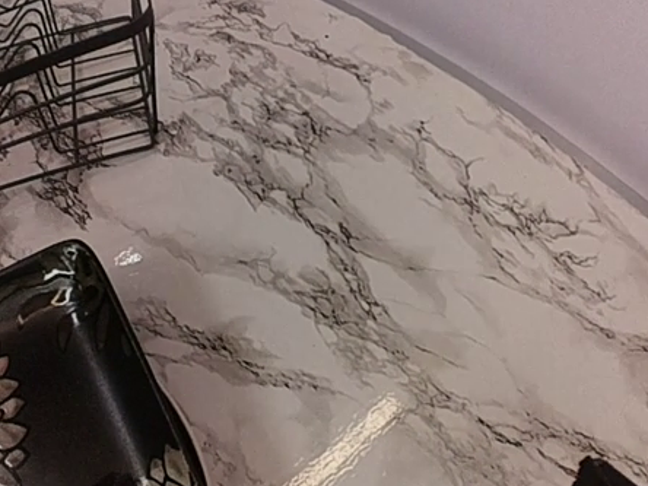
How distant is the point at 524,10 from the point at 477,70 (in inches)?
3.07

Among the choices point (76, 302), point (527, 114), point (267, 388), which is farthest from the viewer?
point (527, 114)

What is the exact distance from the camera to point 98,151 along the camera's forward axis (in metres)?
0.360

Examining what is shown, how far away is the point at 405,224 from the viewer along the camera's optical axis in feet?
1.085

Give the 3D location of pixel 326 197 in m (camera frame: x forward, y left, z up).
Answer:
(0.340, -0.001, 0.031)

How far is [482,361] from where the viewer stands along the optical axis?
279 mm

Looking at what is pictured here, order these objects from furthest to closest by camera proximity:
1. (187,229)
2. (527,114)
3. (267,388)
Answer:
(527,114), (187,229), (267,388)

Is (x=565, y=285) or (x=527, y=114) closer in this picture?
(x=565, y=285)

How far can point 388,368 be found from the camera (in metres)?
0.275

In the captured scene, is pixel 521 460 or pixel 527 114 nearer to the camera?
pixel 521 460

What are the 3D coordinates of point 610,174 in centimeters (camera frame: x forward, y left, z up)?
(36.7, -23.6, 5.8)

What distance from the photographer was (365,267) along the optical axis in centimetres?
31.1

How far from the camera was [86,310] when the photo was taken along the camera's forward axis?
0.763 ft

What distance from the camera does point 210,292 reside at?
0.977 ft

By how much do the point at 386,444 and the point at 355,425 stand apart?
0.019 metres

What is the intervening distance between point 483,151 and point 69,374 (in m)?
0.321

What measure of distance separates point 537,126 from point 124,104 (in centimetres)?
34.8

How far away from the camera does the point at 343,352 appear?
280 millimetres

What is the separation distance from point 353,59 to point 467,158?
14.4cm

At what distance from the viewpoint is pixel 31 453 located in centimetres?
20.2

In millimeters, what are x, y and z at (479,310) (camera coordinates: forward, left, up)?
(297, -95, -41)

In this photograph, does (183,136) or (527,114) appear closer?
(183,136)

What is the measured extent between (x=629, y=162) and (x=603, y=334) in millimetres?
171
